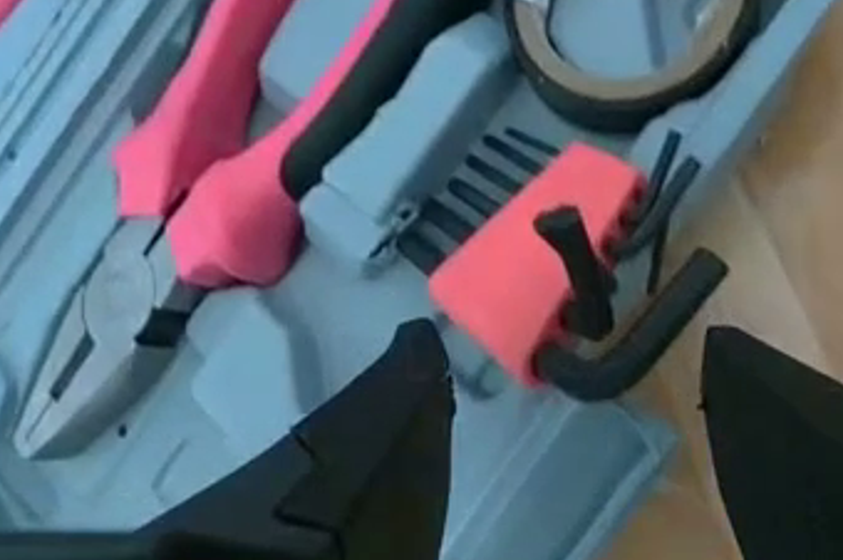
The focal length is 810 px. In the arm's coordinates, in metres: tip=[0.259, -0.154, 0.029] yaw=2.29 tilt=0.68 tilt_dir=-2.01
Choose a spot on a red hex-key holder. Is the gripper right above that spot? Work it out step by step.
Red hex-key holder: pixel (546, 263)
Going straight down, the gripper lands at: (634, 392)
Error right in the image: about -0.009 m
Error up in the image: about 0.019 m
Image right, in the arm's axes = (cos(yaw), sin(yaw)) = (cos(2.29), sin(2.29)) = (-0.659, 0.752)
Image up, in the arm's axes = (-sin(yaw), cos(yaw)) = (-0.752, -0.659)
Move = error right * image right + error up * image up = -0.009 * (-0.659, 0.752) + 0.019 * (-0.752, -0.659) = (-0.008, -0.019) m
Goal = tip + move = (0.259, -0.154) + (-0.008, -0.019) = (0.251, -0.173) m
Length of the move = sqrt((-0.008)^2 + (-0.019)^2) = 0.021 m
Lined up (within 0.02 m)? 0.021 >= 0.02, so no
